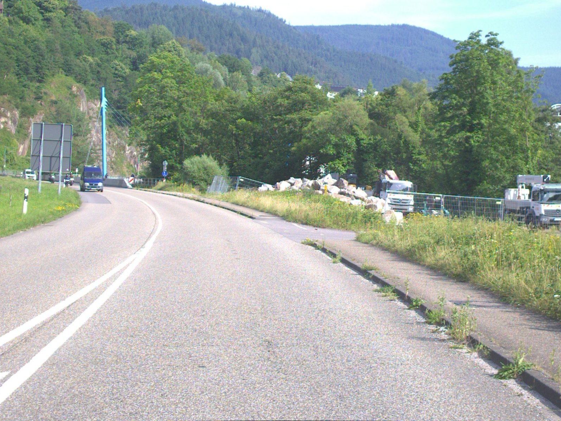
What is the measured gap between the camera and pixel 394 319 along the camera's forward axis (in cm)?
1440

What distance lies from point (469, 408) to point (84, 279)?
39.6ft

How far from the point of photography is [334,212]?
50.3 m

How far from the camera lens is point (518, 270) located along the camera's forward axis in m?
17.8

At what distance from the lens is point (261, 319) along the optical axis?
14247 millimetres

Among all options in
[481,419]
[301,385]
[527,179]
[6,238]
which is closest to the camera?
[481,419]

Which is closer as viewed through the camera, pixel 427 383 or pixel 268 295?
pixel 427 383

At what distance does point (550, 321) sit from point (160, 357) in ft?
16.4

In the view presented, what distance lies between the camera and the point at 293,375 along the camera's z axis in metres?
10.0

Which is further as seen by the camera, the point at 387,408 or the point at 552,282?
the point at 552,282

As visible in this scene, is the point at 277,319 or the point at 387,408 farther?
the point at 277,319

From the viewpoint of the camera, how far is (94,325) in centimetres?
1332

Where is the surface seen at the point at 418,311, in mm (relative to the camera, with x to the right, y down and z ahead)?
(1752, 1274, 15266)

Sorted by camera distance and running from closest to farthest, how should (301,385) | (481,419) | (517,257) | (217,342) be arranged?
1. (481,419)
2. (301,385)
3. (217,342)
4. (517,257)

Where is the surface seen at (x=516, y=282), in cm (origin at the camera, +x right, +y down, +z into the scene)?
(325, 98, 1650)

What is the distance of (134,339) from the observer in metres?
12.3

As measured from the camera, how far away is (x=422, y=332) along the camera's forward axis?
13158mm

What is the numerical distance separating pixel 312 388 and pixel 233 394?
0.72m

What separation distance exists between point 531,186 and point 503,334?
68.4 m

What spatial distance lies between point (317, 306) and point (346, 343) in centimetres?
378

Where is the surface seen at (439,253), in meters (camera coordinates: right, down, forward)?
(3.05, 0.83, 23.05)

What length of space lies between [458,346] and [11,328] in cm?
485

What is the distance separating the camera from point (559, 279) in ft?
52.5
